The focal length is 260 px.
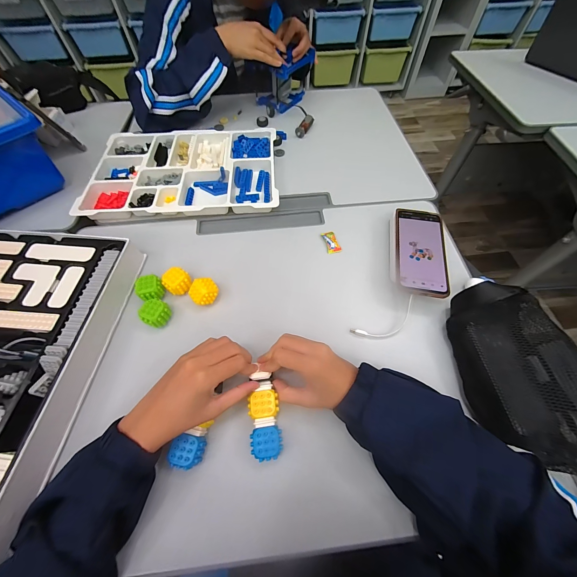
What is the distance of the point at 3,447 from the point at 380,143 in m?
0.836

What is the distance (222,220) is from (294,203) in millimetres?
149

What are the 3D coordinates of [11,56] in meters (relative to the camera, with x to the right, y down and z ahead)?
(-1.609, -1.352, 1.527)

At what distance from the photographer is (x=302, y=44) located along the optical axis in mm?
632

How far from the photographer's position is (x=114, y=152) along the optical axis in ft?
1.955

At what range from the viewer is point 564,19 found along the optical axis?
2.446ft

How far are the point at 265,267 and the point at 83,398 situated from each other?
1.039 ft

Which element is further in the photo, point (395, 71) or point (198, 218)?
point (395, 71)

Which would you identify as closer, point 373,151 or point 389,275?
point 389,275

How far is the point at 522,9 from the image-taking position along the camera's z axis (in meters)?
1.598

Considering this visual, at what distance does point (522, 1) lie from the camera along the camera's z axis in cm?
156.0

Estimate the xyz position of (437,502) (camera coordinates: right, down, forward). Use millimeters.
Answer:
(141, 202, 253)

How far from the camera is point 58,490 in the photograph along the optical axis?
0.262 metres

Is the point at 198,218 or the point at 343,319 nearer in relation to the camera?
the point at 343,319

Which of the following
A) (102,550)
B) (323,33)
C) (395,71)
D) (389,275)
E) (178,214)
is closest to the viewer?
(102,550)

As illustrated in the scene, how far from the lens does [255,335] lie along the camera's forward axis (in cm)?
40.2

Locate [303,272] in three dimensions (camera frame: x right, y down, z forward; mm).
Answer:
(27, -28, 462)

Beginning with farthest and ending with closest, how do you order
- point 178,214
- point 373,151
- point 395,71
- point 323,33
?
point 395,71 > point 323,33 > point 373,151 > point 178,214

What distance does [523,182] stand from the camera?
4.196ft

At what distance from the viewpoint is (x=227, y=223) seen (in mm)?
514

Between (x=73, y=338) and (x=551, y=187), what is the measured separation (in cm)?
174.5

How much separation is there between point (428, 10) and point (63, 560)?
2548 millimetres

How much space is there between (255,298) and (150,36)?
649mm
